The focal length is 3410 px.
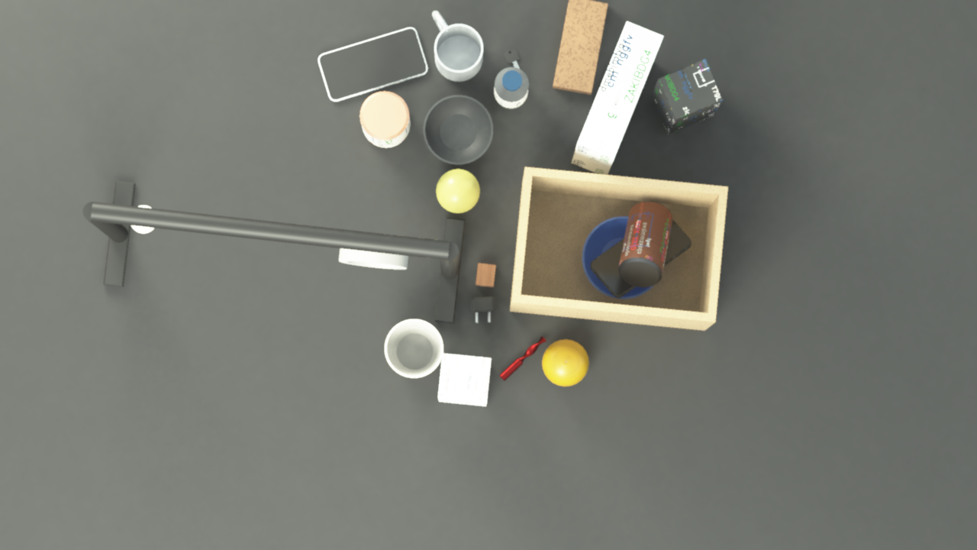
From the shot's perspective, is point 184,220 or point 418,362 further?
point 418,362

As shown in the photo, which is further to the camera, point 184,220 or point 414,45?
point 414,45

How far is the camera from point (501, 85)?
511.5cm

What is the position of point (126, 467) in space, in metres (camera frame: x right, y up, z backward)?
(-0.552, -0.294, -5.192)

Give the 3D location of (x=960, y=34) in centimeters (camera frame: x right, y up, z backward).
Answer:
(72.8, 37.0, -524.9)

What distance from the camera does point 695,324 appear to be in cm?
508.7

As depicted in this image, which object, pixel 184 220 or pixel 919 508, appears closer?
pixel 184 220

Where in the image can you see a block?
(485, 275)

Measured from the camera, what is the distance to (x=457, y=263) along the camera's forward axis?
196.49 inches

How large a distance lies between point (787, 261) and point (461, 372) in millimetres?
561

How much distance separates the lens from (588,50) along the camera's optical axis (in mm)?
5221

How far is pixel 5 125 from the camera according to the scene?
5.228 metres

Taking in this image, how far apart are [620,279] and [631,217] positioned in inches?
3.80

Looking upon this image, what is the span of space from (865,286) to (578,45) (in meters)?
0.574

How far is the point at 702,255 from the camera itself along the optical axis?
17.121 feet

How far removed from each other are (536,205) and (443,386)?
36.5cm

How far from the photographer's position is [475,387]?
16.470 ft

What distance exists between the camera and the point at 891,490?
17.052 feet

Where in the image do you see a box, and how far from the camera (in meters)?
(464, 380), 5.021 meters
